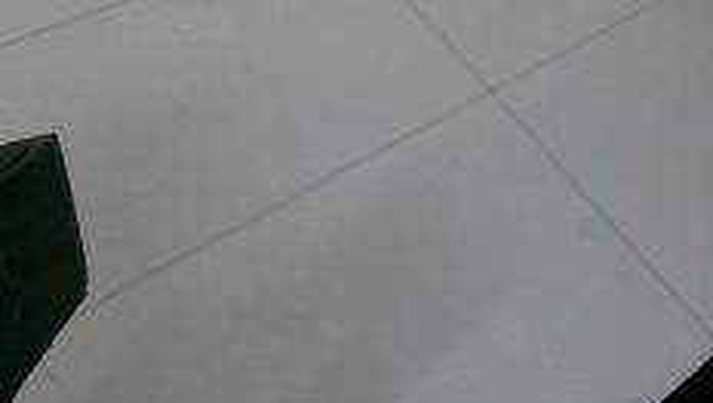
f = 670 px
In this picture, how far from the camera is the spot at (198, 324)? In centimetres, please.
Roughly 17.6 centimetres from the viewpoint.
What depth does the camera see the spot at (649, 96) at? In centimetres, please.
24.2 centimetres.
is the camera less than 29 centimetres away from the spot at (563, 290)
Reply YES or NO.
YES
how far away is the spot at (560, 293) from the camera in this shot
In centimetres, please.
Around 19.7 centimetres.
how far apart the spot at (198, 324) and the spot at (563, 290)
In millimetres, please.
About 106 millimetres.
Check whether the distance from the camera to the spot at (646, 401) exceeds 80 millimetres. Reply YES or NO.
YES
